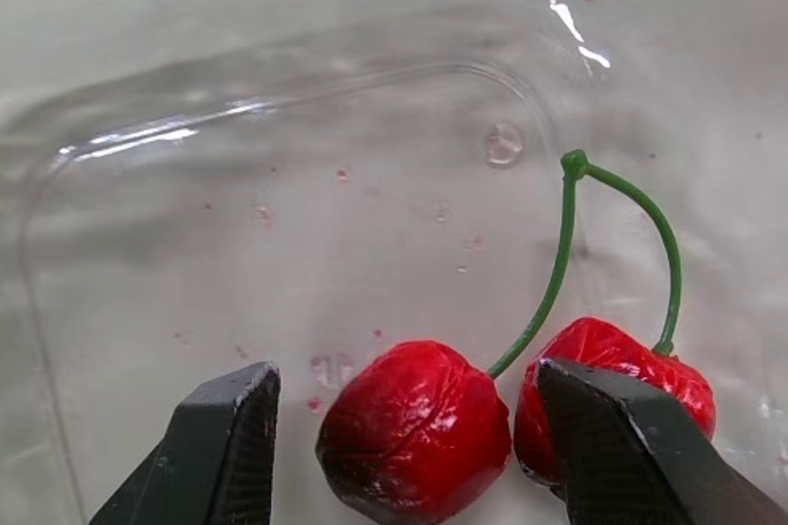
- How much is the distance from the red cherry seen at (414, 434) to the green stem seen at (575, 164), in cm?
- 6cm.
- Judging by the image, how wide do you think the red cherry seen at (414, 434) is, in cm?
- 3cm.
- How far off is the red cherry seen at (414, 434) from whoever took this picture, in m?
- 0.10m.
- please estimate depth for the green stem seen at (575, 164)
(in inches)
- 5in.
